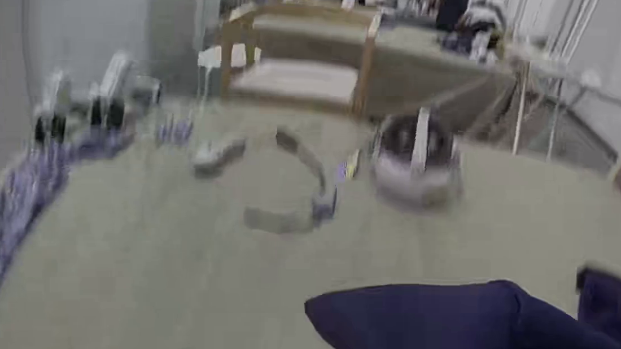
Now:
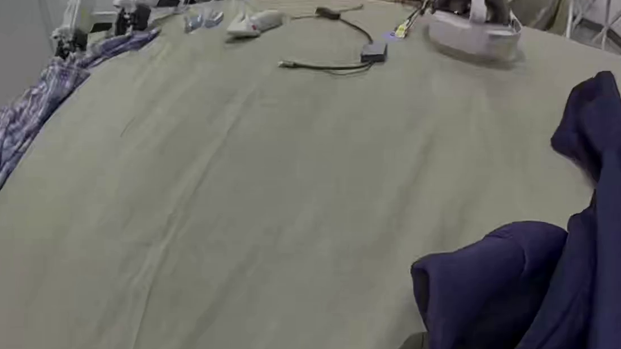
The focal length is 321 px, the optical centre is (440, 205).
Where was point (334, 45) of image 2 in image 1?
[288, 189]
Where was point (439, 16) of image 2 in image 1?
[384, 161]
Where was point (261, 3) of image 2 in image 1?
[227, 113]
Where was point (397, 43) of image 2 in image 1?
[345, 186]
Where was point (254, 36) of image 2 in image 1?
[216, 171]
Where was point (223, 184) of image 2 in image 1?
[202, 346]
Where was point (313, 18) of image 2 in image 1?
[273, 148]
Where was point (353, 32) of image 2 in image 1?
[307, 172]
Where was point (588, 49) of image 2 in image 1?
[533, 163]
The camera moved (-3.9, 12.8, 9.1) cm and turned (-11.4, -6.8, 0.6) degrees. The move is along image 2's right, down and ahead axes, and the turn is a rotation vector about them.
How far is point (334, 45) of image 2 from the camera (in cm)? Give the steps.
Same point in image 1: (288, 189)
Lens distortion: too large to triangulate
Estimated depth ≈ 48.9 cm
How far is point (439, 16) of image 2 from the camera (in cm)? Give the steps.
Same point in image 1: (384, 161)
Lens distortion: too large to triangulate
Estimated depth ≈ 50.5 cm
